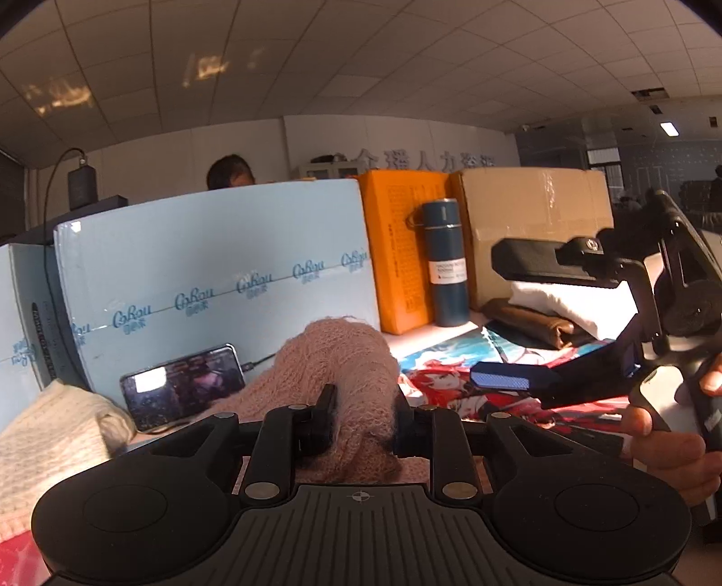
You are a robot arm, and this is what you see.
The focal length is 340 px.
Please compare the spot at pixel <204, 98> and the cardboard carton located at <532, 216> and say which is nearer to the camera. The cardboard carton located at <532, 216>.
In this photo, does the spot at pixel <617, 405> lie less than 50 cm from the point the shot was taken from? Yes.
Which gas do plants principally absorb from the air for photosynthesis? Plants principally absorb carbon dioxide for photosynthesis.
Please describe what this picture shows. A black gripper holds a fuzzy pinkish-brown cloth over a cluttered surface with a phone, boxes and a flask, while a hand on the right holds another mechanical device in an indoor room.
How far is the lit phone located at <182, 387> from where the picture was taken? Approx. 36.2 cm.
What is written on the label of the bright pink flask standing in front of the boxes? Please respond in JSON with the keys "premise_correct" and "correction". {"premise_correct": false, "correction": "The flask is dark blue rather than bright pink, and the writing on its pale label is too small to read."}
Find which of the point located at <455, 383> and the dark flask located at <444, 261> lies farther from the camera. The dark flask.
